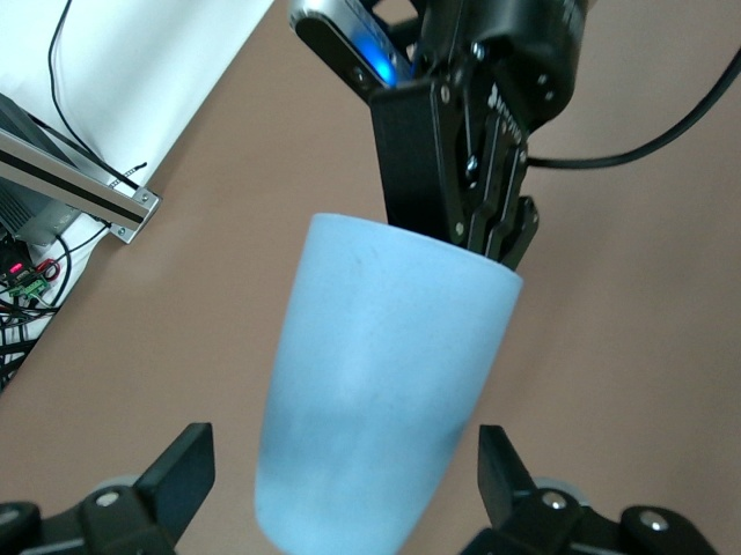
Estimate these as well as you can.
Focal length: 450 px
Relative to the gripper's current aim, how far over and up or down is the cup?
Right by 14 millimeters; up by 26 millimeters.
